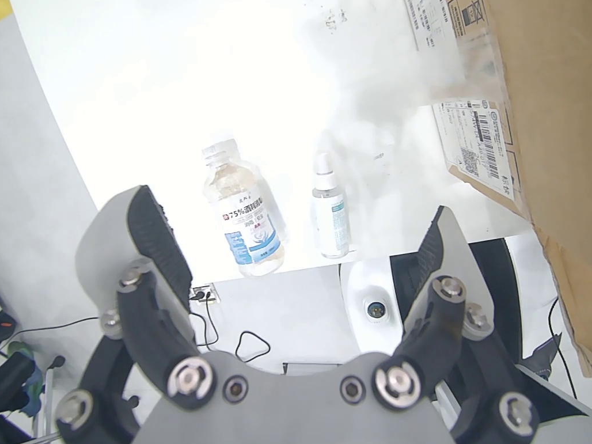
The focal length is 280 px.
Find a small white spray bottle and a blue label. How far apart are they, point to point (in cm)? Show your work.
Small white spray bottle: pixel (332, 218), depth: about 34.8 cm
Blue label: pixel (244, 218), depth: about 33.6 cm
Gap across the image: about 10.9 cm
Depth gap = 34.8 - 33.6 = 1.2 cm
Distance = sqrt(gap across the image^2 + depth gap^2) = sqrt(10.9^2 + 1.2^2) = 11.0 cm
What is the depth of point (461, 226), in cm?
37.5
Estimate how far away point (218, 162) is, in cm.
34.0
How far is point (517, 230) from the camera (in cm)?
36.7
